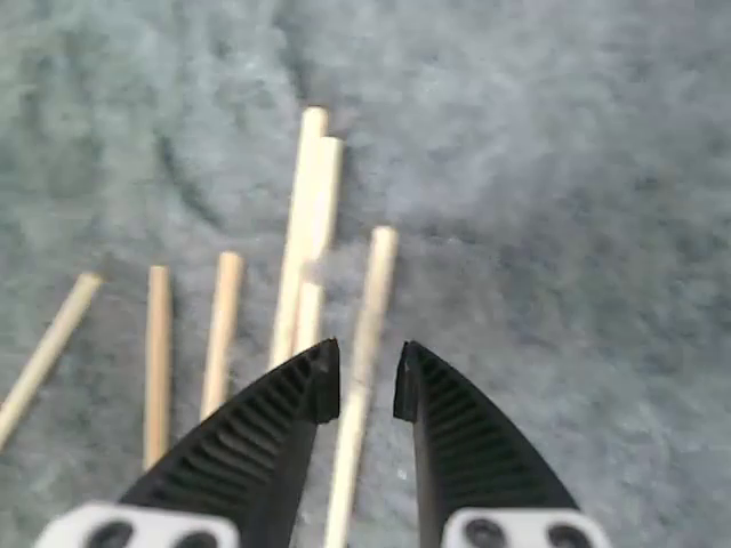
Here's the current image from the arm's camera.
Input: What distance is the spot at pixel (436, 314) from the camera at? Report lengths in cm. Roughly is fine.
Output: ~14 cm
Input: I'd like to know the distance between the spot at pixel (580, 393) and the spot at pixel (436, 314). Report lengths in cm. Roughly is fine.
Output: ~4 cm
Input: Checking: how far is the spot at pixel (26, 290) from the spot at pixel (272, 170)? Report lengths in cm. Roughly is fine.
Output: ~9 cm
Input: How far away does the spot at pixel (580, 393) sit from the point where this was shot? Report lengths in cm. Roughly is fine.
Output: ~13 cm
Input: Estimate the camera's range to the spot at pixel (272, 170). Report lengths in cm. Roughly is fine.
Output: ~14 cm
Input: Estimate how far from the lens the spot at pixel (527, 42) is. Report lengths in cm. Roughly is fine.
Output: ~13 cm
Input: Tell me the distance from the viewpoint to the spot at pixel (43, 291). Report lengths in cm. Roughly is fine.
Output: ~16 cm
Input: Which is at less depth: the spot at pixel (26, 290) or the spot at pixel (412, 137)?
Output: the spot at pixel (412, 137)
